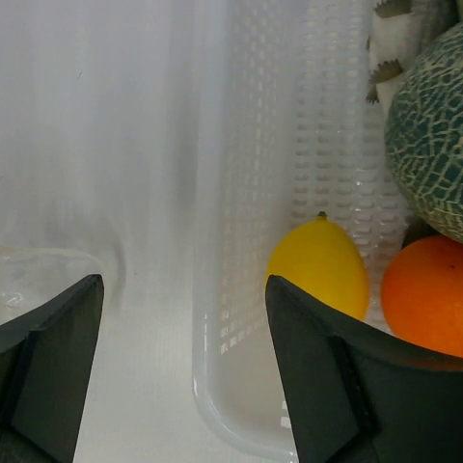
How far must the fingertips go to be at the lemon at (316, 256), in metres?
Roughly 0.122 metres.

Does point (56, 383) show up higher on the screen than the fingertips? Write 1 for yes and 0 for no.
0.

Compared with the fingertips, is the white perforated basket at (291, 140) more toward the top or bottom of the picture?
The white perforated basket at (291, 140) is closer to the top edge than the fingertips.

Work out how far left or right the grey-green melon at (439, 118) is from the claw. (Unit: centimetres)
11.0 centimetres to the right or so.

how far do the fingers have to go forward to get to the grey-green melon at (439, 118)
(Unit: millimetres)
About 59 millimetres, forward only.

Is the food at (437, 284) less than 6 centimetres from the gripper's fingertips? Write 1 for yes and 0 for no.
0

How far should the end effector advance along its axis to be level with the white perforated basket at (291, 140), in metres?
About 0.161 metres.

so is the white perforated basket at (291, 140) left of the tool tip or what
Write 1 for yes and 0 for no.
0

